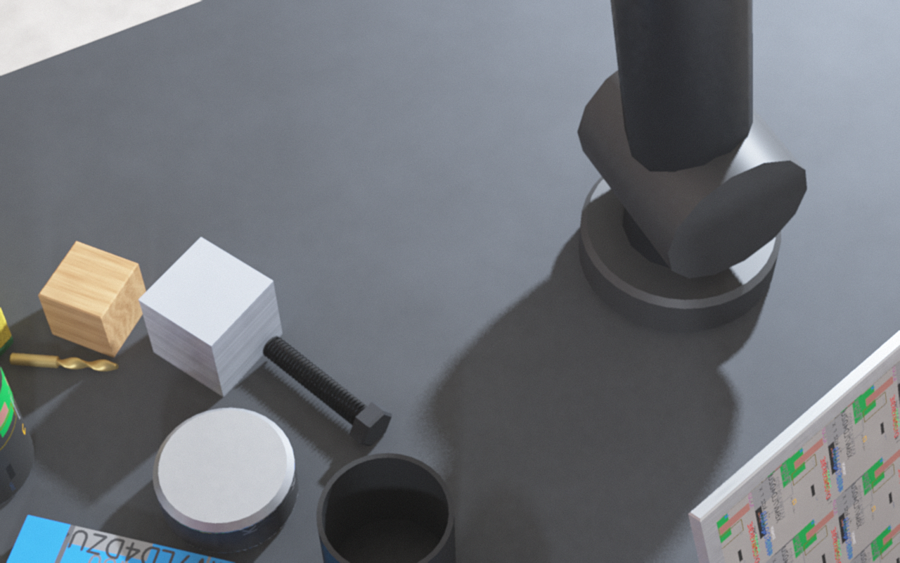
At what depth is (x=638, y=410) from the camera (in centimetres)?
108.3

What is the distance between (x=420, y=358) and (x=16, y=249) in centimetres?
29.0

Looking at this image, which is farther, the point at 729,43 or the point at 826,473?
the point at 729,43

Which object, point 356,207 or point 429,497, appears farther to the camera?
point 356,207

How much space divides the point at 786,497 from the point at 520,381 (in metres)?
0.29

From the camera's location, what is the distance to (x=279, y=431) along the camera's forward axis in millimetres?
1040

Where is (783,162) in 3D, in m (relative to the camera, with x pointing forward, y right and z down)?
(1.017, 0.198, -0.071)

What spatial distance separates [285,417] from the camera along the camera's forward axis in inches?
42.69

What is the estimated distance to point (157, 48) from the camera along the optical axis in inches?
50.03

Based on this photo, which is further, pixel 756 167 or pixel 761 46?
pixel 761 46

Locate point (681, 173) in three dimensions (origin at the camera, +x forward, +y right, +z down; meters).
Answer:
(1.015, 0.137, -0.064)

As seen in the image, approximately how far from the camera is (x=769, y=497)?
2.726 ft

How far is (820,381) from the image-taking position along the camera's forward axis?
1092mm

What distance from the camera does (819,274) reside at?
1141 millimetres

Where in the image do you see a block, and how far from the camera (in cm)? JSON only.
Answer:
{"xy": [93, 298], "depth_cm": 108.4}

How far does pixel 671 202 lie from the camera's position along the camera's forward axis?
1019 millimetres

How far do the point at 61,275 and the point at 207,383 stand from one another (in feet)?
0.38

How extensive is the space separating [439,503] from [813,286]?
31.4 cm
